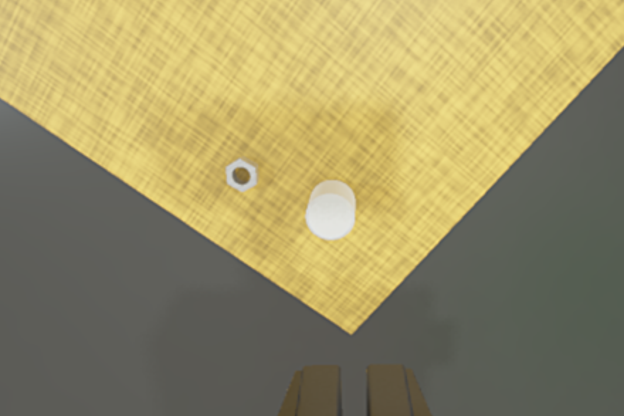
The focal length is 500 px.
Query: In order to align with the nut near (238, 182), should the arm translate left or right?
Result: The nut near (238, 182)? left.
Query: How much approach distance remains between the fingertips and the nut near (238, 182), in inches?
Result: About 5.2 inches, forward only.
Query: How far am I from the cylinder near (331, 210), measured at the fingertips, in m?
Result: Approximately 0.114 metres.
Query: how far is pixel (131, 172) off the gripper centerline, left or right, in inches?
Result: 3.9 inches to the left, more or less.
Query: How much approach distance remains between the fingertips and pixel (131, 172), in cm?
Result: Looks like 13.7 centimetres.
